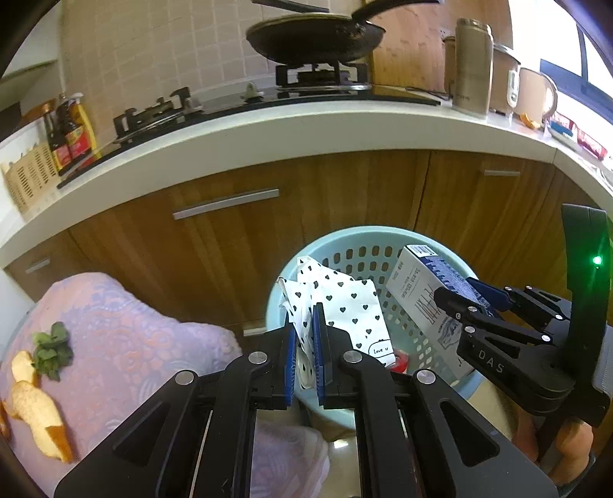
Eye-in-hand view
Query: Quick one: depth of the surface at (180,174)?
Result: 23.4 cm.
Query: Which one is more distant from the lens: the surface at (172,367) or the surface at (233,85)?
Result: I'd go with the surface at (233,85).
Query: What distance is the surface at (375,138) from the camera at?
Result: I'd say 24.9 cm.
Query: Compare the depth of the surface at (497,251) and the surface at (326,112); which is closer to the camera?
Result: I'd say the surface at (326,112).
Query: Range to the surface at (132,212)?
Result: About 25.8 cm from the camera.
